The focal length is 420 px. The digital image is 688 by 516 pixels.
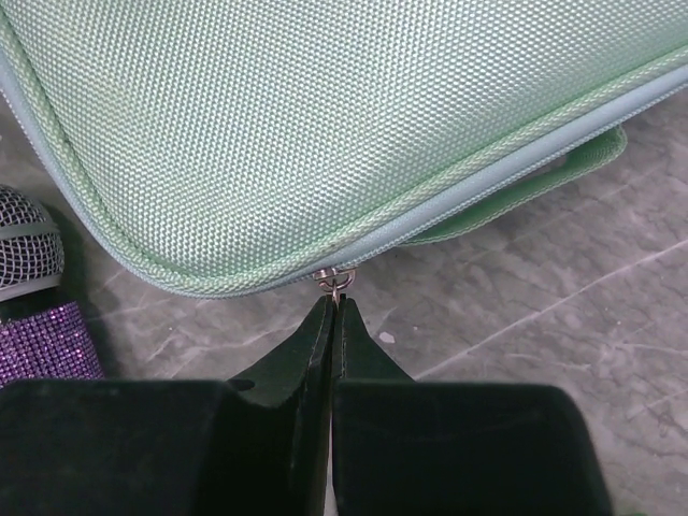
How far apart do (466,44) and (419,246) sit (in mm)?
123

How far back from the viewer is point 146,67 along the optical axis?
105mm

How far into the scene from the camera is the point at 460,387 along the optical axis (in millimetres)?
33

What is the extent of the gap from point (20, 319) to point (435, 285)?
0.605 feet

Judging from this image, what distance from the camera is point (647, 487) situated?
0.229m

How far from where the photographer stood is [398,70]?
104 millimetres

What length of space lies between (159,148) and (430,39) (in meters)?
0.072

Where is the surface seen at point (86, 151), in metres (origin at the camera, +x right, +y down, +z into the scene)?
(-0.067, -0.026, 0.105)

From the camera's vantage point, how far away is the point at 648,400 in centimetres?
22.6

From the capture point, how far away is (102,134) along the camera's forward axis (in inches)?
4.11

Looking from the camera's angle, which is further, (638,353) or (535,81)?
(638,353)

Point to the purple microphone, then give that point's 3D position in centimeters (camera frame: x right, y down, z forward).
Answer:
(32, 291), at (-13.5, 1.5, 17.6)

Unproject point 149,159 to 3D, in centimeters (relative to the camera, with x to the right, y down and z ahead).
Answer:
(-5.0, -2.4, 10.5)

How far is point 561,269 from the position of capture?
219mm

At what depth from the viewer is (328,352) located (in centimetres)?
10.0

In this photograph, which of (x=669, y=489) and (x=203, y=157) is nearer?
(x=203, y=157)
